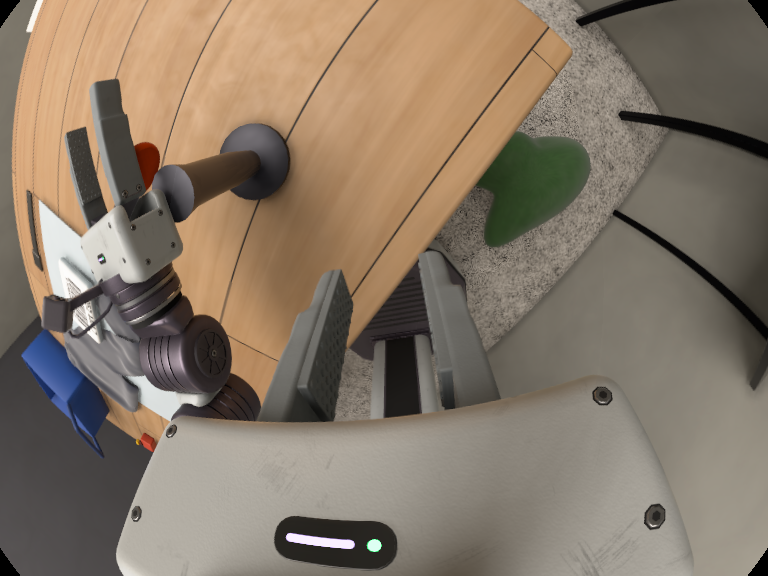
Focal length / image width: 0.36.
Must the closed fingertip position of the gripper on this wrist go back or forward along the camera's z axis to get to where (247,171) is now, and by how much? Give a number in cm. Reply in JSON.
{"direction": "forward", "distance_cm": 8.4}

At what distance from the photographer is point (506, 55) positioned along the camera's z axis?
201mm

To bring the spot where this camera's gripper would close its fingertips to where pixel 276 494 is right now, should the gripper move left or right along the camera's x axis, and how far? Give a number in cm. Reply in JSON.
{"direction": "left", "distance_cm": 1.8}

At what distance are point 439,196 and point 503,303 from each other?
1.093 meters

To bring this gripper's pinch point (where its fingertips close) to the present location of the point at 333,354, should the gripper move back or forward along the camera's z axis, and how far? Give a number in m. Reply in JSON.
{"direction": "back", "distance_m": 0.046}

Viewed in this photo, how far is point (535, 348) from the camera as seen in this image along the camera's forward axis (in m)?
1.123

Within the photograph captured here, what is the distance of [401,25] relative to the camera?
0.629 ft

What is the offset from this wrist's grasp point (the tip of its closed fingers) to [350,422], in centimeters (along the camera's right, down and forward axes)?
(-0.7, 3.6, -9.7)

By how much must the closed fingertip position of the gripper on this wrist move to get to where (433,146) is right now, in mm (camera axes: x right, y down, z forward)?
(51, -138, 118)

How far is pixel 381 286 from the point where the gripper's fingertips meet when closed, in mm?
212

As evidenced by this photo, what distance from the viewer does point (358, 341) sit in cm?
104.5

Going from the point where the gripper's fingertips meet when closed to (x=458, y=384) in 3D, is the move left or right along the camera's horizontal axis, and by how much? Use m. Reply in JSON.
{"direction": "right", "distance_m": 0.017}

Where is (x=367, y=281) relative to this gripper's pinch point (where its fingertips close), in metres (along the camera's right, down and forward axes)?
(-0.021, 0.002, 0.208)

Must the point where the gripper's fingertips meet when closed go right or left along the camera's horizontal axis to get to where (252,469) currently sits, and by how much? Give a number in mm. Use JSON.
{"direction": "left", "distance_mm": 25}

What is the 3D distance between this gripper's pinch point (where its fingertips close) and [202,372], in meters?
0.172

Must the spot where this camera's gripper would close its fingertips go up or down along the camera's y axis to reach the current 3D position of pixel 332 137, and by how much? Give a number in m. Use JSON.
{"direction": "up", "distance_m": 0.147}

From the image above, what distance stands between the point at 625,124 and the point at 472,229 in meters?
0.902

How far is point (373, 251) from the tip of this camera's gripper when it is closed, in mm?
189

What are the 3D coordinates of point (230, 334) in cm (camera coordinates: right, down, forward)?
(-25.6, 7.8, 41.5)

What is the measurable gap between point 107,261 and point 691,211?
4.809 ft
